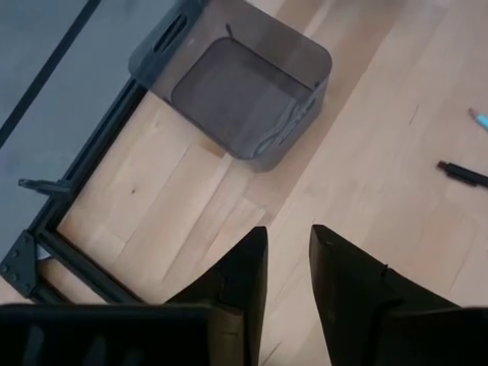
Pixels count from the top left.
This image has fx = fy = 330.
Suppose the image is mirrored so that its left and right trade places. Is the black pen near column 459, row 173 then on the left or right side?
left
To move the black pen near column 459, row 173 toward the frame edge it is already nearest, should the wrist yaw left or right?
left
